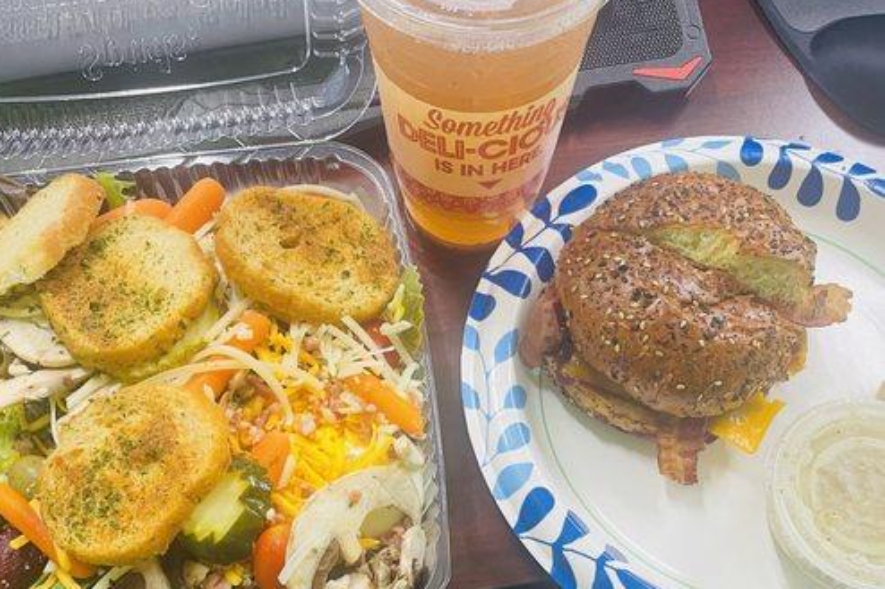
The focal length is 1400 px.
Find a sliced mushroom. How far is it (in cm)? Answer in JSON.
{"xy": [343, 530], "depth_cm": 48.4}
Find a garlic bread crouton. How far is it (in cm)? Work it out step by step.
Pixel: (131, 473)
Edge pixels: (56, 541), (210, 401)
Size in the image = sqrt((210 - 56)^2 + (541 - 401)^2) = 208 px
True size ≈ 7.1 cm
Depth = focal length * true size / size in the image = 1400 * 7.1 / 208 = 47.8 cm
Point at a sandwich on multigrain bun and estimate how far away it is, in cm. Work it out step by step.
Pixel: (678, 310)
Edge pixels: (559, 385), (803, 235)
Size in the image = sqrt((803 - 559)^2 + (385 - 235)^2) = 286 px
True size ≈ 10.7 cm
Depth = focal length * true size / size in the image = 1400 * 10.7 / 286 = 52.4 cm
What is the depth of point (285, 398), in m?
0.509
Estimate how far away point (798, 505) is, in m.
0.512
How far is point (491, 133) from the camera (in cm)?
51.7
